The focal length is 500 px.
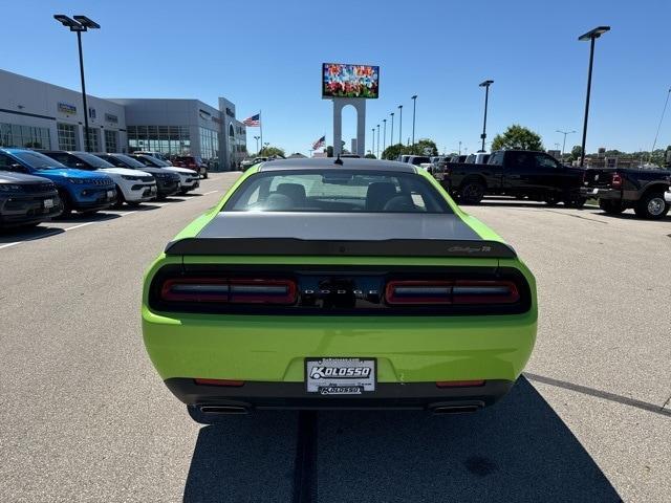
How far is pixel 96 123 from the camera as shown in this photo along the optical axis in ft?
172

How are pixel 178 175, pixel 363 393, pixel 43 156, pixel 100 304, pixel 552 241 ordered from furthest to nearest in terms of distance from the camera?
pixel 178 175 → pixel 43 156 → pixel 552 241 → pixel 100 304 → pixel 363 393

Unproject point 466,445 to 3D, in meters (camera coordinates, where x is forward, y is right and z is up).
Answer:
(2.81, 0.73, -1.09)

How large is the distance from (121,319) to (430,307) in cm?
362

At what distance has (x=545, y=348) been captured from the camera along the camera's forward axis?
14.0 ft

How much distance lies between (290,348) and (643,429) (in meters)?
2.25

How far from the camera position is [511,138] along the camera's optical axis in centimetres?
7119

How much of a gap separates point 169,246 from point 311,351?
0.84m

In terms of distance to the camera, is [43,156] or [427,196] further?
[43,156]

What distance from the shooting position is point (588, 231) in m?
11.9

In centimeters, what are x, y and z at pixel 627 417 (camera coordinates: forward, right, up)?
(312, 181, -103)

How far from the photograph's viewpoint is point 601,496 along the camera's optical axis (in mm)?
2396

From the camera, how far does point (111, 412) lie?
10.2 ft

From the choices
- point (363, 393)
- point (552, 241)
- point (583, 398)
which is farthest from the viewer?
point (552, 241)

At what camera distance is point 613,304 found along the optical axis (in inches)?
222

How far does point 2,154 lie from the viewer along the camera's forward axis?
11.3m

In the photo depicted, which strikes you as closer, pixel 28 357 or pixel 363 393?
pixel 363 393

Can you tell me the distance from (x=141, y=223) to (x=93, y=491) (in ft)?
33.8

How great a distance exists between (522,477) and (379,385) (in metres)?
0.93

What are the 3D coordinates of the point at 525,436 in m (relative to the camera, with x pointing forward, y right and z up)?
(2.90, 1.10, -1.07)

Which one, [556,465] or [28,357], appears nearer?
[556,465]

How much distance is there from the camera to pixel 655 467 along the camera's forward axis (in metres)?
2.61

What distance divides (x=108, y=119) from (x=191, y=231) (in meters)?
59.8
